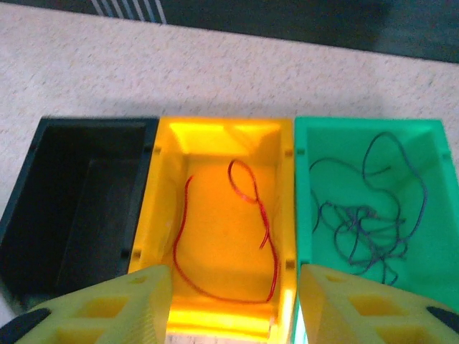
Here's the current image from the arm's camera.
Carrying the black bin at 69,221 to the green plastic bin at 427,271 means a horizontal move to the right in the frame.
Compared with the green plastic bin at 427,271, the yellow plastic bin at 220,256 sits to the left in the photo.
